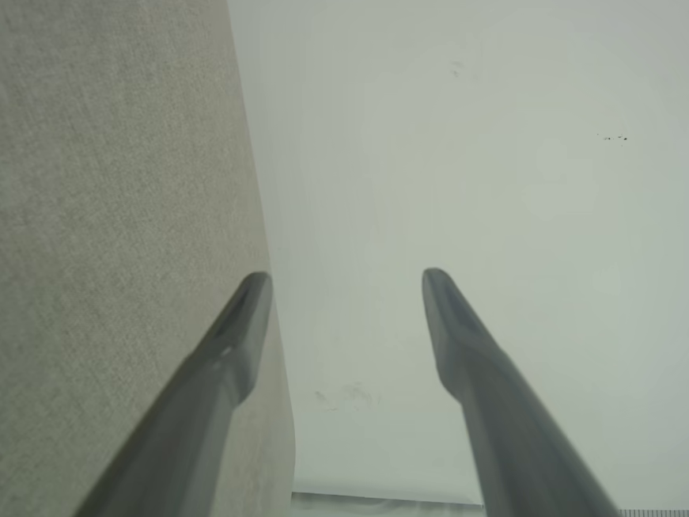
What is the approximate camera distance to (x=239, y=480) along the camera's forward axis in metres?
0.353

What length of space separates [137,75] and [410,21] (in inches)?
16.90

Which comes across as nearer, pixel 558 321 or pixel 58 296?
pixel 58 296

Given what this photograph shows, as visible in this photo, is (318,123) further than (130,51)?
Yes

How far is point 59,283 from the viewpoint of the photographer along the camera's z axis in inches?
6.29

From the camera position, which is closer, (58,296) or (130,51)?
(58,296)

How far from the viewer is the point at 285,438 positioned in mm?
548

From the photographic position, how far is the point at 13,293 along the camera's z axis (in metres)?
0.141

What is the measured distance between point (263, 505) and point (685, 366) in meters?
0.966

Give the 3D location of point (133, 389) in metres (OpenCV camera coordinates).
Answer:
(-0.111, 0.069, 0.207)

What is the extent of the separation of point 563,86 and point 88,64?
0.594 metres

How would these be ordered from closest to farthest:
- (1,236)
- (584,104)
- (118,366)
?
(1,236), (118,366), (584,104)

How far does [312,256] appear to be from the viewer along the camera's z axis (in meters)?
0.733

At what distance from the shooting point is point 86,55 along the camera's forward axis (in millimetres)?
167

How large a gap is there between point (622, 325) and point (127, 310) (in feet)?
2.991

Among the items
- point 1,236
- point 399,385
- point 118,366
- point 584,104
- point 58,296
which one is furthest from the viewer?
point 399,385

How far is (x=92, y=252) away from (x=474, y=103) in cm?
54.3

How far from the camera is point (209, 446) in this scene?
69mm

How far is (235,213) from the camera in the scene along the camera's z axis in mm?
346

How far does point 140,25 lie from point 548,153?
58.9 cm

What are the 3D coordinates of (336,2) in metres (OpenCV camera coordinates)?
(-0.011, -0.338, 0.505)

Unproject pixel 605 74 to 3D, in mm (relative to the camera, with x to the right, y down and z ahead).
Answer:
(375, -266, 530)

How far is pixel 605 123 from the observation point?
56.9cm
